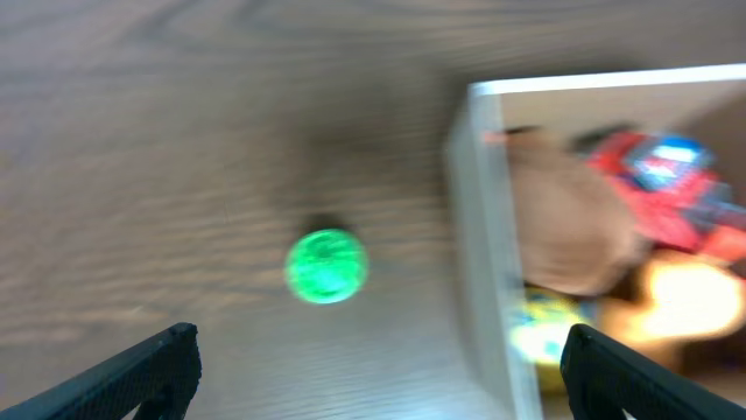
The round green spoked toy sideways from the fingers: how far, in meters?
Left 0.034 m.
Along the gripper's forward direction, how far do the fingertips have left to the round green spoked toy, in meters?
Approximately 0.157 m.
